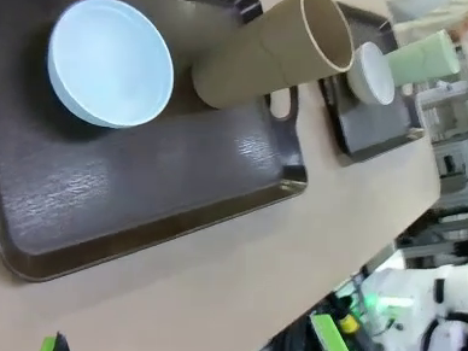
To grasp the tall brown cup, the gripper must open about 7.2 centimeters.
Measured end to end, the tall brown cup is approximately 17.4 centimeters.
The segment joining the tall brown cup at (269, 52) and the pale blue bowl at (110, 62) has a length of 14.3 centimeters.
